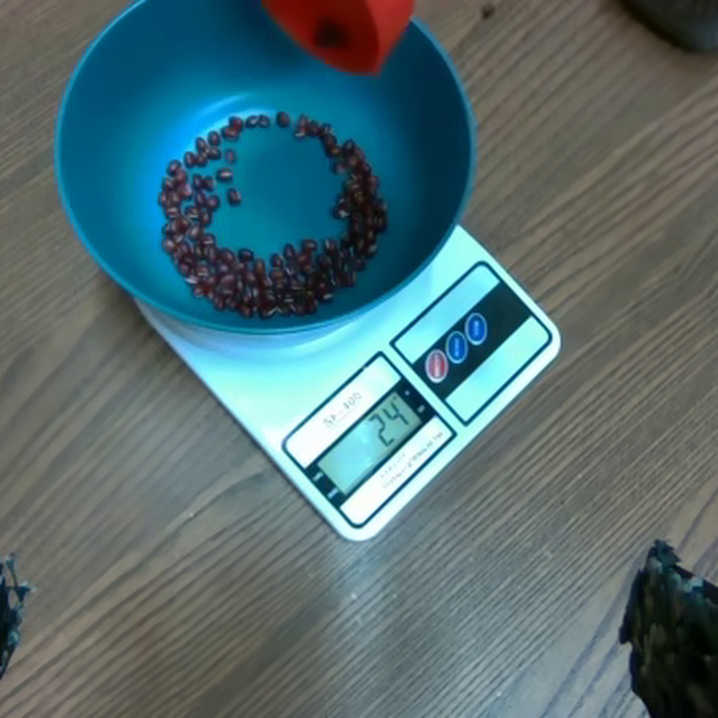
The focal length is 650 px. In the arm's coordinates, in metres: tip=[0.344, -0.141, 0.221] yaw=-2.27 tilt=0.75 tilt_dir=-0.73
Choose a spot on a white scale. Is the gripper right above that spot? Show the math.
White scale: at (361, 397)
Where the gripper would land: (310, 566)
Gap right in the picture ≈ 0.024 m
Gap up in the picture ≈ 0.077 m
Picture right, in the arm's axes = (cos(yaw), sin(yaw)) = (cos(-2.27), sin(-2.27)) = (-0.644, -0.765)
Picture up, in the arm's axes = (-sin(yaw), cos(yaw)) = (0.765, -0.644)
Move = gap right * picture right + gap up * picture up = 0.024 * (-0.644, -0.765) + 0.077 * (0.765, -0.644) = (0.043, -0.068) m
Goal = tip + move = (0.344, -0.141) + (0.043, -0.068) = (0.387, -0.209) m
Length of the move = sqrt(0.043^2 + (-0.068)^2) = 0.080 m
Lined up (within 0.02 m)? 0.080 >= 0.02, so no
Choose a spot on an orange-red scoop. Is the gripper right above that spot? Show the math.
Orange-red scoop: at (340, 40)
Where the gripper would land: (310, 566)
Gap right in the picture ≈ 0.008 m
Gap up in the picture ≈ 0.183 m
Picture right, in the arm's axes = (cos(yaw), sin(yaw)) = (cos(-2.27), sin(-2.27)) = (-0.644, -0.765)
Picture up, in the arm's axes = (-sin(yaw), cos(yaw)) = (0.765, -0.644)
Move = gap right * picture right + gap up * picture up = 0.008 * (-0.644, -0.765) + 0.183 * (0.765, -0.644) = (0.135, -0.124) m
Goal = tip + move = (0.344, -0.141) + (0.135, -0.124) = (0.479, -0.265) m
Length of the move = sqrt(0.135^2 + (-0.124)^2) = 0.183 m
Lined up (within 0.02 m)? 0.183 >= 0.02, so no
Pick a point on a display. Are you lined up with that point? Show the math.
Display: at (371, 439)
Where the gripper would land: (310, 566)
Gap right in the picture ≈ 0.028 m
Gap up in the picture ≈ 0.058 m
Picture right, in the arm's axes = (cos(yaw), sin(yaw)) = (cos(-2.27), sin(-2.27)) = (-0.644, -0.765)
Picture up, in the arm's axes = (-sin(yaw), cos(yaw)) = (0.765, -0.644)
Move = gap right * picture right + gap up * picture up = 0.028 * (-0.644, -0.765) + 0.058 * (0.765, -0.644) = (0.026, -0.059) m
Goal = tip + move = (0.344, -0.141) + (0.026, -0.059) = (0.370, -0.200) m
Length of the move = sqrt(0.026^2 + (-0.059)^2) = 0.064 m
Lined up (within 0.02 m)? 0.064 >= 0.02, so no
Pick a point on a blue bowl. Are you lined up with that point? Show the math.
Blue bowl: at (190, 62)
Where the gripper would land: (310, 566)
Gap right in the picture ≈ -0.059 m
Gap up in the picture ≈ 0.222 m
Picture right, in the arm's axes = (cos(yaw), sin(yaw)) = (cos(-2.27), sin(-2.27)) = (-0.644, -0.765)
Picture up, in the arm's axes = (-sin(yaw), cos(yaw)) = (0.765, -0.644)
Move = gap right * picture right + gap up * picture up = -0.059 * (-0.644, -0.765) + 0.222 * (0.765, -0.644) = (0.208, -0.098) m
Goal = tip + move = (0.344, -0.141) + (0.208, -0.098) = (0.552, -0.239) m
Length of the move = sqrt(0.208^2 + (-0.098)^2) = 0.230 m
Lined up (within 0.02 m)? 0.230 >= 0.02, so no
